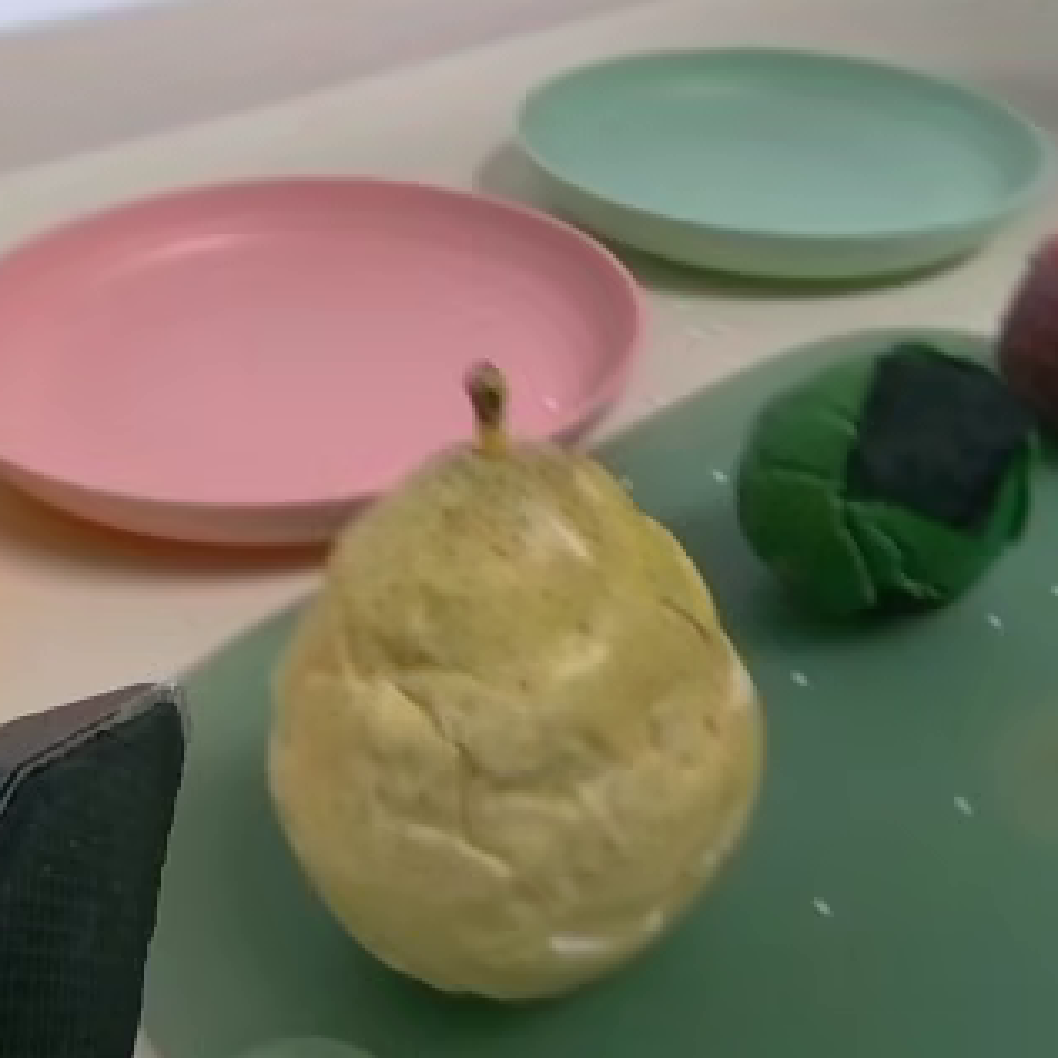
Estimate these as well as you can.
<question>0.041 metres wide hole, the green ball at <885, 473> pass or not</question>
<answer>No.</answer>
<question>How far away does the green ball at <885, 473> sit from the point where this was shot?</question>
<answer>25 centimetres.</answer>
